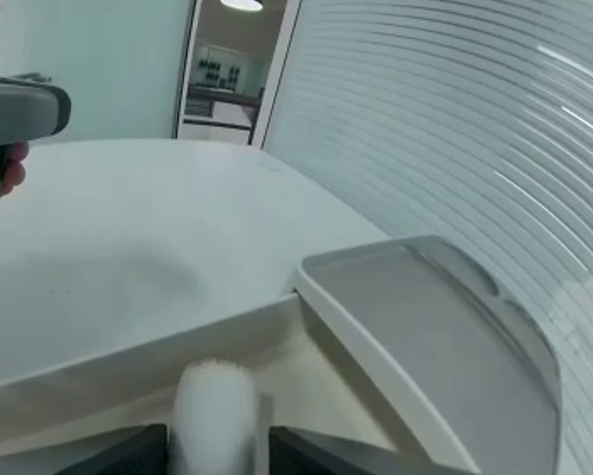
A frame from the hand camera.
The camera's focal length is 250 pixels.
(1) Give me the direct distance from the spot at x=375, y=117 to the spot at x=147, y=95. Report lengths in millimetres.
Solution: 1232 millimetres
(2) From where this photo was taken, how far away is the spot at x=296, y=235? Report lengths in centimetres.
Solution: 36.0 centimetres
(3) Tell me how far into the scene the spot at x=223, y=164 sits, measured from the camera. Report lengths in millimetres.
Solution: 541 millimetres
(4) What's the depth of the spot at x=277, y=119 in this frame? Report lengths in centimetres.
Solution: 74.3 centimetres
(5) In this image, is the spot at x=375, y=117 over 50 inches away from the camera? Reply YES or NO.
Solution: NO
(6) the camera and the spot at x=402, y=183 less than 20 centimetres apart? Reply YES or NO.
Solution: NO
